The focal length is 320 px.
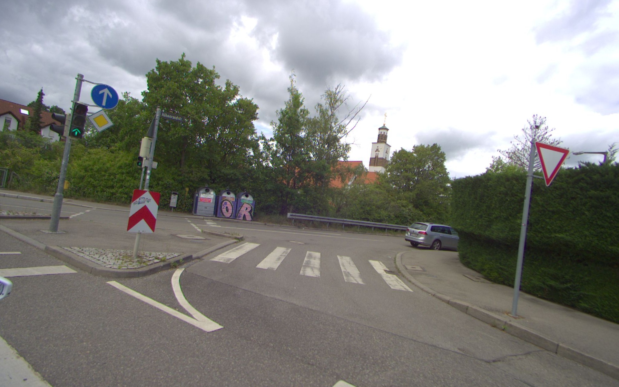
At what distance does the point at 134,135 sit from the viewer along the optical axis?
17878 millimetres

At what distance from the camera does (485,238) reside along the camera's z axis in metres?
9.42

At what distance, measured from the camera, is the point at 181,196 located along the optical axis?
19.1m

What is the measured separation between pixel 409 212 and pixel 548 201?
18.6 meters

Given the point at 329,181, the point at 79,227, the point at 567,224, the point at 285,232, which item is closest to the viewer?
the point at 567,224

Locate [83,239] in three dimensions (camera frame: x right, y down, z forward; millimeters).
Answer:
(-5281, 840, 7382)

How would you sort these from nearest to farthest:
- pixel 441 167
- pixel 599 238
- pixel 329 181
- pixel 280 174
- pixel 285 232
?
pixel 599 238 < pixel 285 232 < pixel 280 174 < pixel 329 181 < pixel 441 167

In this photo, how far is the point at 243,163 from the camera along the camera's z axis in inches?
801

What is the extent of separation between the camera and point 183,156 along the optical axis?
1976cm

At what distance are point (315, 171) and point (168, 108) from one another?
31.0 feet

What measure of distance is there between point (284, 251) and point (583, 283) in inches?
297

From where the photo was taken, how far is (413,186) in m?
26.2

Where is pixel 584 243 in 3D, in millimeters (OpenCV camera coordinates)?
(5488, 788, 6371)

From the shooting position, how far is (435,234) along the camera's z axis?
17234 millimetres

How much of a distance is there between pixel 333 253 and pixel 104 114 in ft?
26.4

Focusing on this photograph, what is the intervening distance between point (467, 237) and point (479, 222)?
186 cm

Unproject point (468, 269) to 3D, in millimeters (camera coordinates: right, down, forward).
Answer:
(5388, 2205, 10859)

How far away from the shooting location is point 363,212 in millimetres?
24532

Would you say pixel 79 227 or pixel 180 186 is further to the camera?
pixel 180 186

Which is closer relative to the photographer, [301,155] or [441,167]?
[301,155]

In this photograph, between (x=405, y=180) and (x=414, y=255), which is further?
(x=405, y=180)

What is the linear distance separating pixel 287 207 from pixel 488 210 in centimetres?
1458

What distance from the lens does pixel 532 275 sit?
7752mm
